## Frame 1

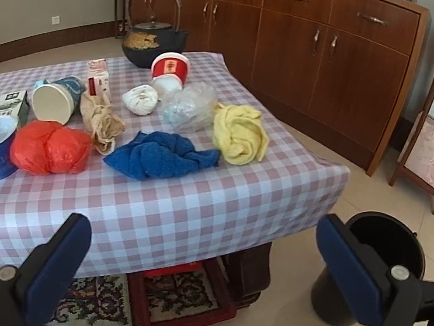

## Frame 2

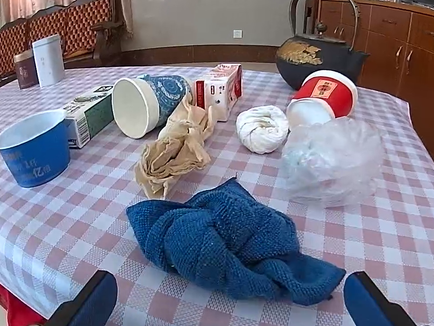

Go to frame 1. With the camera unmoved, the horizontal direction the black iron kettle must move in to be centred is right.
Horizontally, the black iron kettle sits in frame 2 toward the right.
